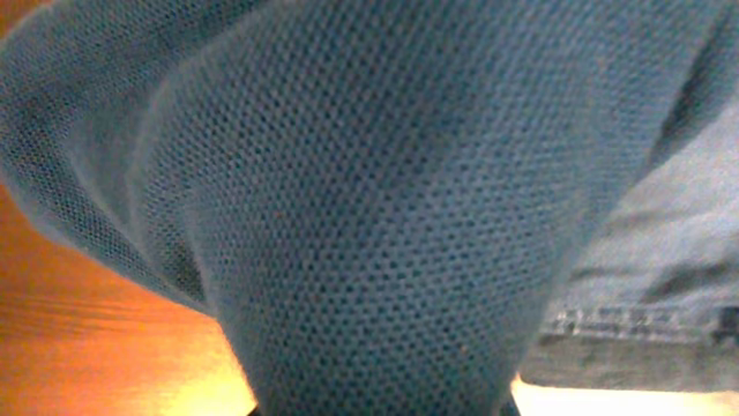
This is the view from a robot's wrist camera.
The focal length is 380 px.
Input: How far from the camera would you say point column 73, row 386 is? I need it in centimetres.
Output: 37.2 centimetres
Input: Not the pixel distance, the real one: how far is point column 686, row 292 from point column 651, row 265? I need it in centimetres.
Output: 2.7 centimetres
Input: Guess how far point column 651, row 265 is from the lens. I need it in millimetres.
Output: 262 millimetres
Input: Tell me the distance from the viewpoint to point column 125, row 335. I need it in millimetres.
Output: 368 millimetres
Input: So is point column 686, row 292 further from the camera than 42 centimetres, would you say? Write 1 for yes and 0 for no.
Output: 0
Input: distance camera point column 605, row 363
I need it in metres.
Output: 0.266 metres
